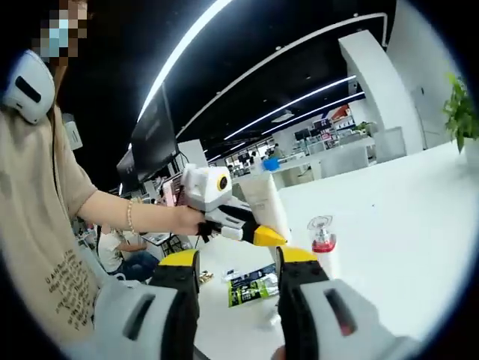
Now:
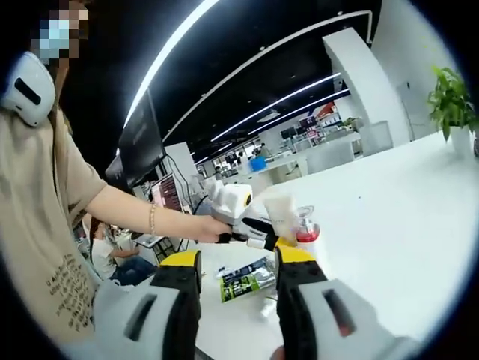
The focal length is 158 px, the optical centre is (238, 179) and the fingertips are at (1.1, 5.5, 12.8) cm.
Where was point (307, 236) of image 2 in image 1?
[323, 247]
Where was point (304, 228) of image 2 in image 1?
[322, 238]
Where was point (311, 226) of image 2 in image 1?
[328, 237]
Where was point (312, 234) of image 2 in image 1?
[329, 244]
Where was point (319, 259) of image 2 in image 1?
[334, 270]
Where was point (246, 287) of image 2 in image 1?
[255, 293]
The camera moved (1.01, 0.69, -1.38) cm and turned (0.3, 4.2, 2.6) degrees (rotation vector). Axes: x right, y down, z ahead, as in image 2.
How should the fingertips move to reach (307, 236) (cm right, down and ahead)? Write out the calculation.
In image 1: (323, 247)
Lens distortion: too large to triangulate
Depth by eye ~ 22.2 cm
Right of the camera ~ 11.0 cm
Down from the camera ~ 9.1 cm
From the fingertips = (right, down, depth) - fingertips = (11.0, 9.1, 22.2) - (1.1, 5.5, 12.8) = (9.9, 3.6, 9.4) cm
Would closing now pinch that exact spot? no
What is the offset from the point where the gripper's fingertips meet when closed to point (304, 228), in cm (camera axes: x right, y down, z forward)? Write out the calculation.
In image 1: (322, 238)
Lens distortion: too large to triangulate
Depth by eye ~ 22.7 cm
Right of the camera ~ 10.7 cm
Down from the camera ~ 7.8 cm
From the fingertips = (right, down, depth) - fingertips = (10.7, 7.8, 22.7) - (1.1, 5.5, 12.8) = (9.6, 2.3, 9.9) cm
Would closing now pinch that exact spot? no
